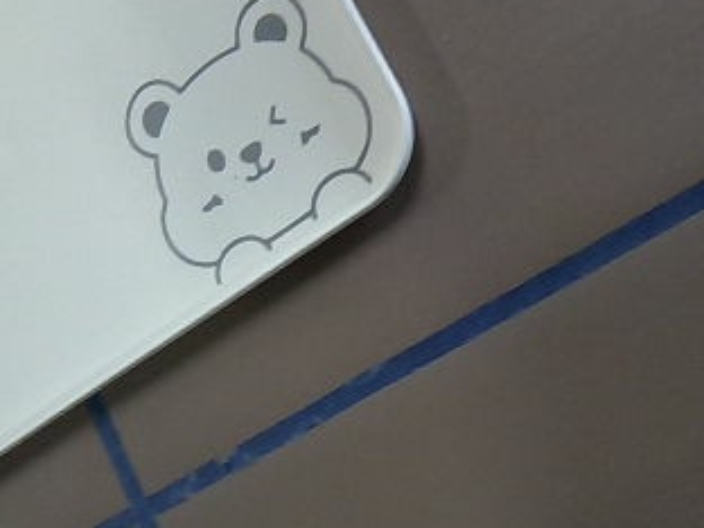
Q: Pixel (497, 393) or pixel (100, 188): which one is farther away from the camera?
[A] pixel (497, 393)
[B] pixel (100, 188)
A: B
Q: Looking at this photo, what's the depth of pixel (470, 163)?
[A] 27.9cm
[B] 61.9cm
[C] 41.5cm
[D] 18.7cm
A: C
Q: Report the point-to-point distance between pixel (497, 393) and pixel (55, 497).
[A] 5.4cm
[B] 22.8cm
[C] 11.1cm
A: B
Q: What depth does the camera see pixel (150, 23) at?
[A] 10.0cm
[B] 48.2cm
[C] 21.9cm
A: B
